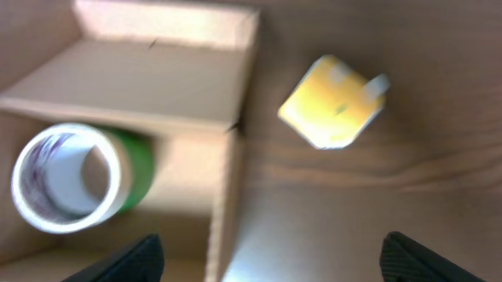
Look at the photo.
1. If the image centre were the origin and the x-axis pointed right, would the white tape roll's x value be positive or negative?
Negative.
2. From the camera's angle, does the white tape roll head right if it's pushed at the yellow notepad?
Yes.
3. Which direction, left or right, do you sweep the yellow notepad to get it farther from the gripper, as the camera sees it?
Right.
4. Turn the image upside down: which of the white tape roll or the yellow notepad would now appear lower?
The yellow notepad.
